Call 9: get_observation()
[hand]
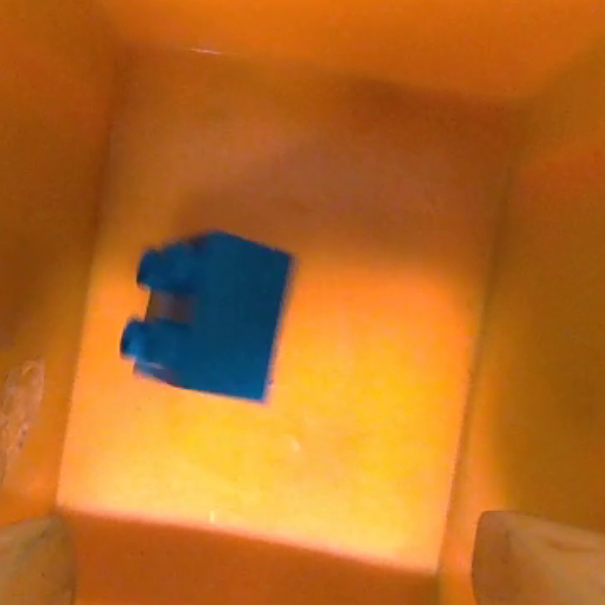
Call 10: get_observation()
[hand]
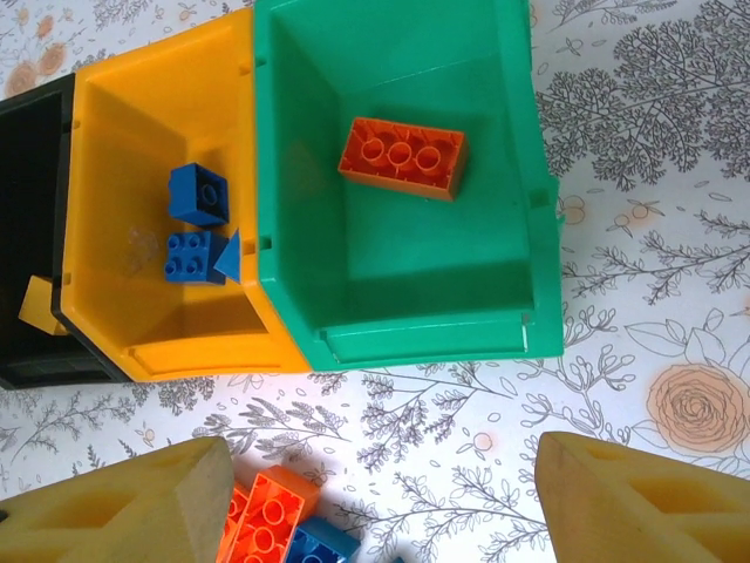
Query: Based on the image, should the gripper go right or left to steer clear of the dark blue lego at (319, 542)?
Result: right
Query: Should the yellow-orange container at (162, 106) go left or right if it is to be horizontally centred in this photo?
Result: right
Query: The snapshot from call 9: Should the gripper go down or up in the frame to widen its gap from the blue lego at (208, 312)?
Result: down
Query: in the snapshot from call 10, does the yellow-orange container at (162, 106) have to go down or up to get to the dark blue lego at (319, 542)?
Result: down
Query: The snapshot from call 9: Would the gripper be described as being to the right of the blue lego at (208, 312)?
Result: Yep.
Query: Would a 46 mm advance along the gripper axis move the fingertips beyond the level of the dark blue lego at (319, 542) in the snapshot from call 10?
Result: Nope.
